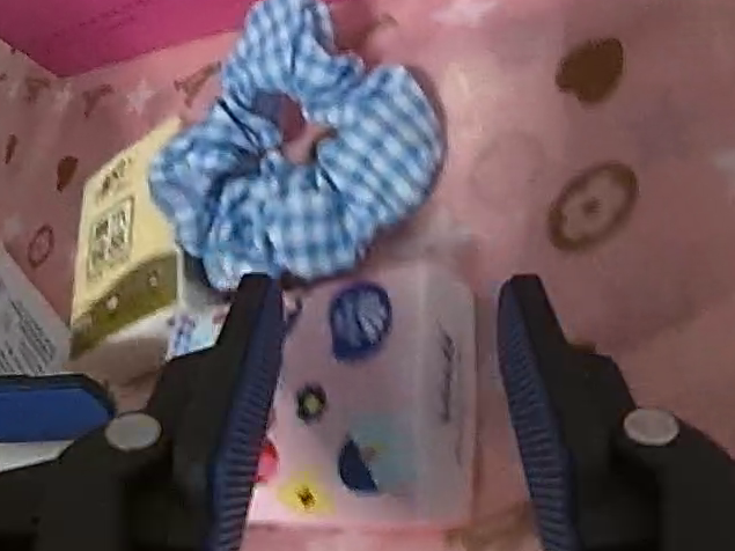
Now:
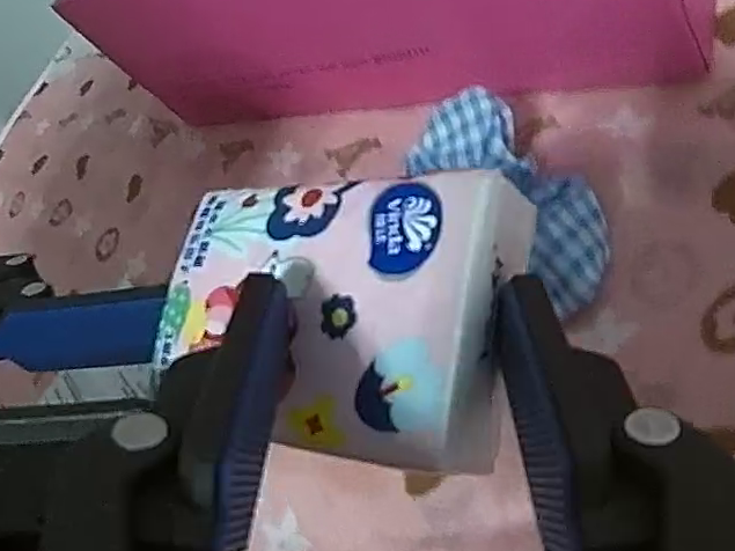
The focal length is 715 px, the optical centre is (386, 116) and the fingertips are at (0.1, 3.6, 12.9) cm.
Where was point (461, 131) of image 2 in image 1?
[271, 32]
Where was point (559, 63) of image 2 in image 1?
out of view
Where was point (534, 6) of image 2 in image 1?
out of view
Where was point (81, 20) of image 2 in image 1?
out of view
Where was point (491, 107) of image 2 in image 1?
[301, 2]
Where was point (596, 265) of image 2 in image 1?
[423, 164]
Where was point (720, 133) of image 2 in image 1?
[565, 7]
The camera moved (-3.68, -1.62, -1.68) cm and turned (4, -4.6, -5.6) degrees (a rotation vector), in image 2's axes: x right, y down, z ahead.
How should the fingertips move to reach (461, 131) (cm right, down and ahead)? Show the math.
Same point in image 1: (271, 32)
Lens distortion: small
Without the rotation = (271, 32) rotated by (-4, 4.6, 5.6) degrees = (336, 75)
Shift in x = 336 - 461 = -125 px
Pixels from centre = 336 - 386 = -50 px
Depth = (focal length * move right - pixels from centre * move ahead) / shift = (715 * (-3.68) - (-50) * (-1.68)) / (-125) = (-2631.2 - 84) / (-125) = -2715.2 / (-125) = 21.7 cm
Right of the camera = (x - centre x) * depth / focal length = (461 - 386) * 21.7 / 715 = 2.3 cm
Down from the camera = (y - centre y) * depth / focal length = (131 - 116) * 21.7 / 715 = 0.5 cm
From the fingertips = (right, down, depth) - fingertips = (2.3, 0.5, 21.7) - (0.1, 3.6, 12.9) = (2.2, -3.1, 8.8) cm
Would the fingertips close on that exact spot? no
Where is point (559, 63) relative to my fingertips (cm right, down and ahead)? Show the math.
Same point in image 1: out of view, so can't triangulate
Depth by eye: about 24.0 cm
Right of the camera = (x - centre x) * depth / focal length = (559 - 386) * 24.0 / 715 = 5.8 cm
Down from the camera = (y - centre y) * depth / focal length = (63 - 116) * 24.0 / 715 = -1.8 cm
From the fingertips = (right, down, depth) - fingertips = (5.8, -1.8, 24.0) - (0.1, 3.6, 12.9) = (5.7, -5.4, 11.1) cm
Would the fingertips close on that exact spot? no
